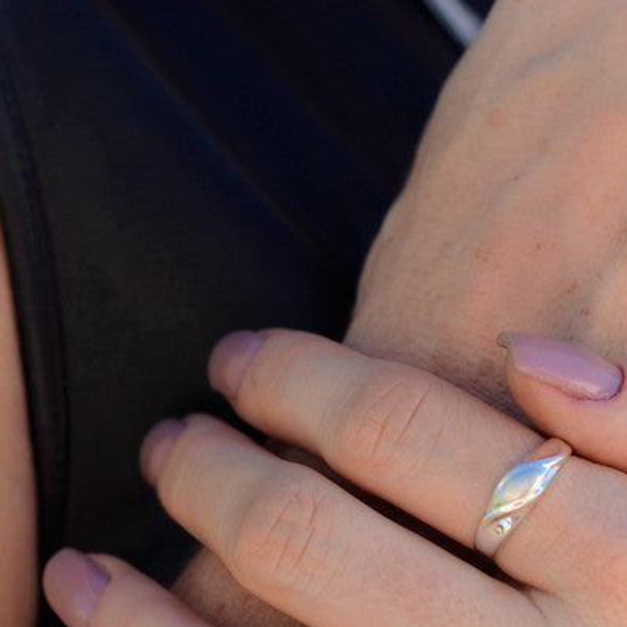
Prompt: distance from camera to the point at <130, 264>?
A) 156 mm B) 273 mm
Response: B)

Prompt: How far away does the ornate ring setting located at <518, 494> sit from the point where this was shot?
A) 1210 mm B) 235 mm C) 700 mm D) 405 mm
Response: B)

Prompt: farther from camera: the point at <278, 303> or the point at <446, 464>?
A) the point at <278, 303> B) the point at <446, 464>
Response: A)

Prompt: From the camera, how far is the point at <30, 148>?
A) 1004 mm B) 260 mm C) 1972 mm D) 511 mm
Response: B)

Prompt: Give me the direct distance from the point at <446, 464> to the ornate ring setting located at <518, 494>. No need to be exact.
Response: 10 mm

